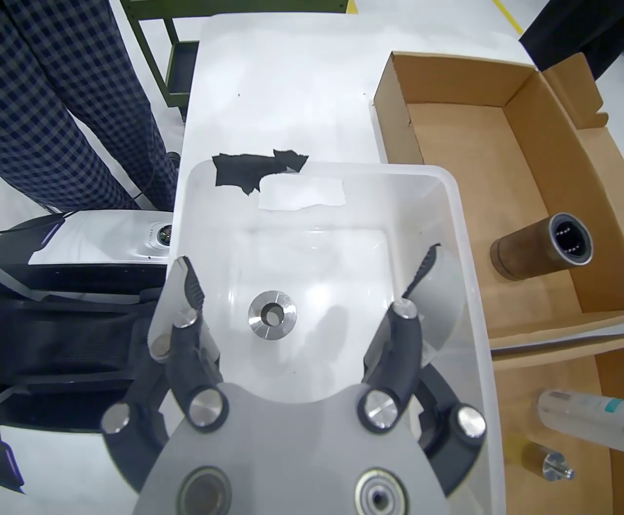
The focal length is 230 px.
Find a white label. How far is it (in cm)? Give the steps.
Location: (302, 191)
Edge pixels: (260, 192), (343, 192)
Span in the image = 343 − 260 = 83 px
True span ≈ 7.0 cm
Depth = focal length × true span / span in the image = 230 × 7.0 / 83 = 19.4 cm
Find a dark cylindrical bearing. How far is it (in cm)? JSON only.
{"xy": [540, 253], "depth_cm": 19.7}
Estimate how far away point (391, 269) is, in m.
0.245
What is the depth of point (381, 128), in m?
0.299
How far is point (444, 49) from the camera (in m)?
0.361
